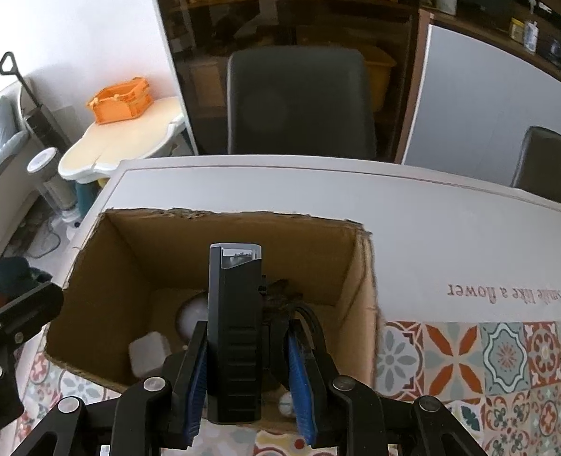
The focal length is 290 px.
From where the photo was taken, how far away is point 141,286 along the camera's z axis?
30.2 centimetres

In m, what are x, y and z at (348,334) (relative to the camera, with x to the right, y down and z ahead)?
(0.061, 0.092, 0.237)

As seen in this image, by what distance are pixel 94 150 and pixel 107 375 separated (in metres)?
1.16

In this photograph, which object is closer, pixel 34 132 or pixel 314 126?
pixel 314 126

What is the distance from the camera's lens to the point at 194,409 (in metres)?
0.07

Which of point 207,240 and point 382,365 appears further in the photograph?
point 382,365

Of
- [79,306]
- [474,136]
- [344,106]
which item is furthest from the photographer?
[474,136]

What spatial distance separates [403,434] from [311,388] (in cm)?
3.2

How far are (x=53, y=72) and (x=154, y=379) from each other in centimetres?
192.1

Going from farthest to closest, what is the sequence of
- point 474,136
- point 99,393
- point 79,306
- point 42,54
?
point 42,54, point 474,136, point 99,393, point 79,306

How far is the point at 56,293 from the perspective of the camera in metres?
0.11

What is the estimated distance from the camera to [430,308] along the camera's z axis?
32.3 cm

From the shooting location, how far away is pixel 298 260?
0.26 m

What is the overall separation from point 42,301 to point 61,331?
0.11 metres

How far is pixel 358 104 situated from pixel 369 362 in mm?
707

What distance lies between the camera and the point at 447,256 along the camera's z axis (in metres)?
0.37

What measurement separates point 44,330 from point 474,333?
0.60m

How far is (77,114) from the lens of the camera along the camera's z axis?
1.38 m

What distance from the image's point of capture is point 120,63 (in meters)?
1.16

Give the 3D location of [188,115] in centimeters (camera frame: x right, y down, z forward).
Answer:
(-35.5, -45.7, 105.9)

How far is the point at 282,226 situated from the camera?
0.22m

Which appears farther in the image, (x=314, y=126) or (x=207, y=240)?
(x=314, y=126)

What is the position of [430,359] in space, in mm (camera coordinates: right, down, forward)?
(180, 147, 281)
